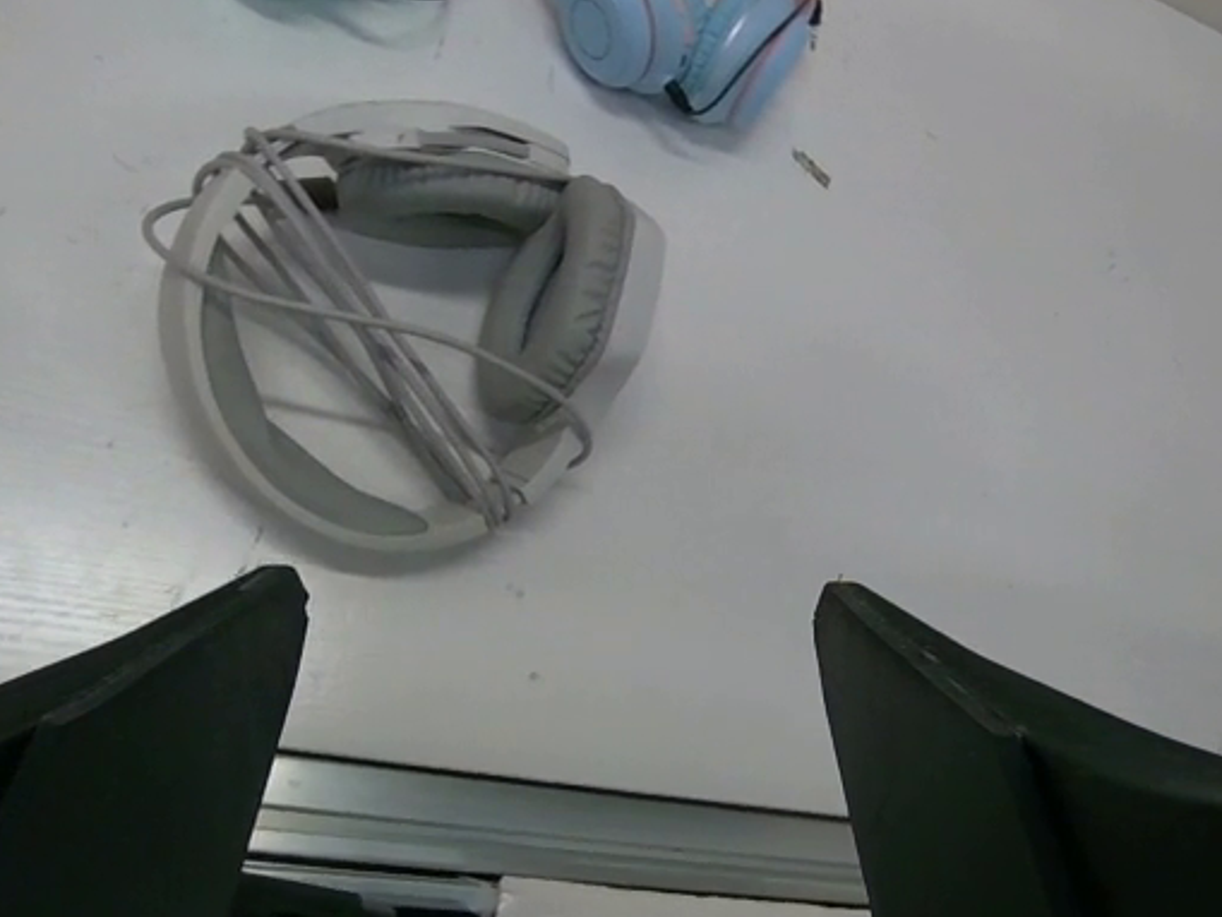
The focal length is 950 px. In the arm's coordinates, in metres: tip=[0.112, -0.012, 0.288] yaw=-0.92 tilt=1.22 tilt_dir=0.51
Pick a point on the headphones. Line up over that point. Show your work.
Headphones: at (644, 32)
Where the gripper would land: (329, 711)
Error right in the image ≈ 0.121 m
Error up in the image ≈ 0.348 m
Image right, in the arm's axes = (cos(yaw), sin(yaw)) = (cos(-0.92), sin(-0.92)) = (0.606, -0.796)
Image up, in the arm's axes = (-sin(yaw), cos(yaw)) = (0.796, 0.606)
Move = error right × image right + error up × image up = 0.121 × (0.606, -0.796) + 0.348 × (0.796, 0.606) = (0.350, 0.115) m
Goal = tip + move = (0.112, -0.012) + (0.350, 0.115) = (0.462, 0.103) m
Distance to move = √(0.350² + 0.115²) = 0.368 m
Lined up before the move (within 0.02 m)? 0.368 ≥ 0.02, so no
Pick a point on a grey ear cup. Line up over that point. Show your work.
Grey ear cup: at (378, 188)
Where the gripper would land: (329, 711)
Error right in the image ≈ -0.008 m (as if seen from straight overhead; perspective puts the point's pixel right of the landing spot)
Error up in the image ≈ 0.210 m
Image right, in the arm's axes = (cos(yaw), sin(yaw)) = (cos(-0.92), sin(-0.92)) = (0.606, -0.796)
Image up, in the arm's axes = (-sin(yaw), cos(yaw)) = (0.796, 0.606)
Move = error right × image right + error up × image up = -0.008 × (0.606, -0.796) + 0.210 × (0.796, 0.606) = (0.162, 0.134) m
Goal = tip + move = (0.112, -0.012) + (0.162, 0.134) = (0.274, 0.122) m
Distance to move = √(0.162² + 0.134²) = 0.210 m
Lined up before the move (within 0.02 m)? 0.210 ≥ 0.02, so no
